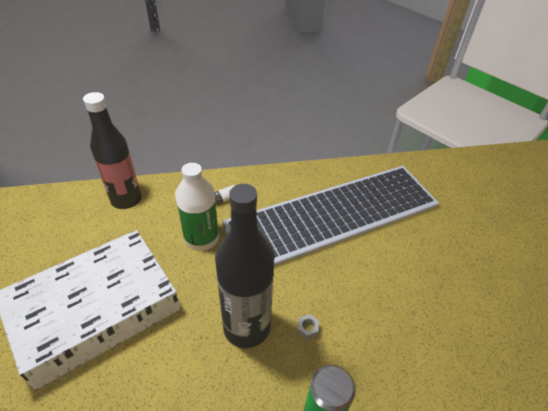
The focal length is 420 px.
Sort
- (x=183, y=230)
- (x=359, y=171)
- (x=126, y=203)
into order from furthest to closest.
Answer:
(x=359, y=171), (x=126, y=203), (x=183, y=230)

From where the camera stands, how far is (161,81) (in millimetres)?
2401

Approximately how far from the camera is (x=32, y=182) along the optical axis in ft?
5.958

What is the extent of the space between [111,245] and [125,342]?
0.158 metres

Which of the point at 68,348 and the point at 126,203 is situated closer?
the point at 68,348

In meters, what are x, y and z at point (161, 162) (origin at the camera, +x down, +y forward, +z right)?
(-0.196, 1.934, -0.510)

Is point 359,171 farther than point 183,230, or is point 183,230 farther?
point 359,171

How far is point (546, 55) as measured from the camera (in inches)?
54.42

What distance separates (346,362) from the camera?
24.95 inches

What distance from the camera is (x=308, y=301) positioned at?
2.312ft

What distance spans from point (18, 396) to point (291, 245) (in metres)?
0.458

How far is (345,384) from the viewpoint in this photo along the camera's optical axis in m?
0.480

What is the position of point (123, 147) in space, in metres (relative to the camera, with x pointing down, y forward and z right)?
(-0.101, 0.750, -0.262)

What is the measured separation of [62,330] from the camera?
0.604m

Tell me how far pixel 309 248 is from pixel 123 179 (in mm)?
365

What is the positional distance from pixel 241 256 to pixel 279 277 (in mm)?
253

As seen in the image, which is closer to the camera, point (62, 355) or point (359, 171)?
point (62, 355)

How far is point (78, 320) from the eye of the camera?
0.614m

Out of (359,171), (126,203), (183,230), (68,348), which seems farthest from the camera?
(359,171)

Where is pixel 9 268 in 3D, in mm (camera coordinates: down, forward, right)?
(107, 736, -445)

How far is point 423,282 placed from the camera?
2.420ft

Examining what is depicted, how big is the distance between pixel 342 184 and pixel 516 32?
1052mm

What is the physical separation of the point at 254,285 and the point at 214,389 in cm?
19.3
